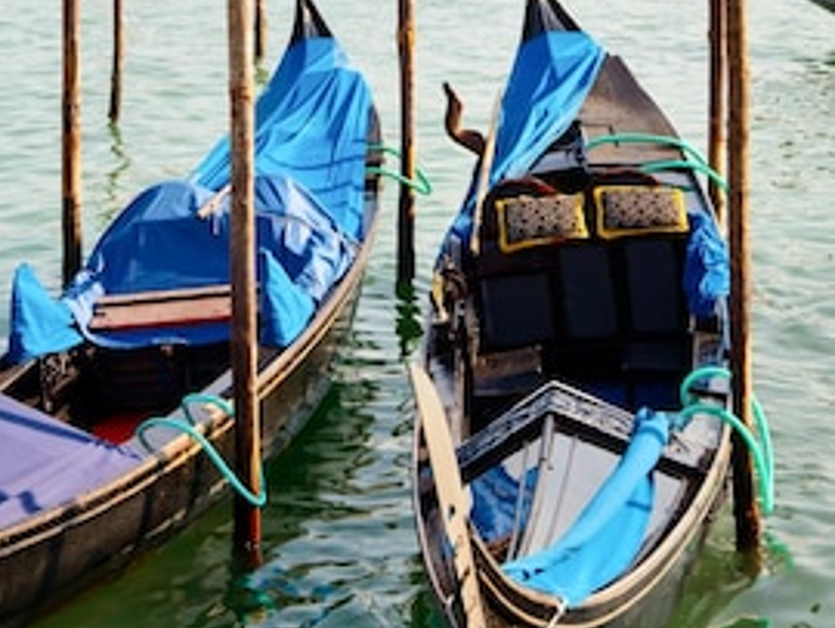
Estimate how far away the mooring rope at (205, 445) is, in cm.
469.3
